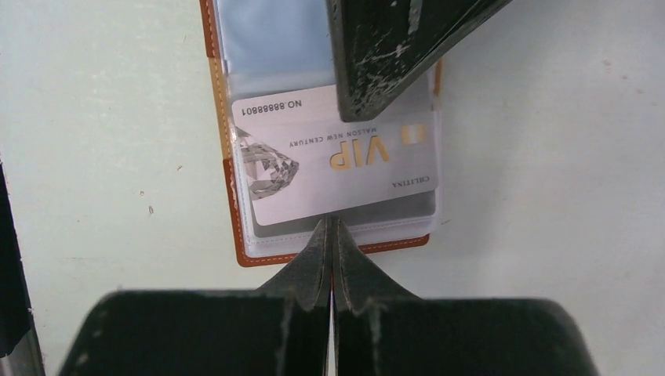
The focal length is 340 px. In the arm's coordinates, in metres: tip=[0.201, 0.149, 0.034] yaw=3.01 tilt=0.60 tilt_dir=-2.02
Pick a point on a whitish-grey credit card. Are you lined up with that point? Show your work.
Whitish-grey credit card: pixel (337, 160)
Where the gripper would land, going straight down: (321, 205)
Offset right in the image ≈ 0.003 m
Offset up in the image ≈ 0.028 m
Image right, in the arm's axes = (cos(yaw), sin(yaw)) = (cos(3.01), sin(3.01)) = (-0.991, 0.131)
Image up, in the arm's axes = (-sin(yaw), cos(yaw)) = (-0.131, -0.991)
Move = offset right × image right + offset up × image up = 0.003 × (-0.991, 0.131) + 0.028 × (-0.131, -0.991) = (-0.007, -0.027) m
Goal = tip + move = (0.201, 0.149) + (-0.007, -0.027) = (0.194, 0.122) m
Length of the move = √((-0.007)² + (-0.027)²) = 0.028 m
Lined up (within 0.02 m)? 0.028 ≥ 0.02, so no
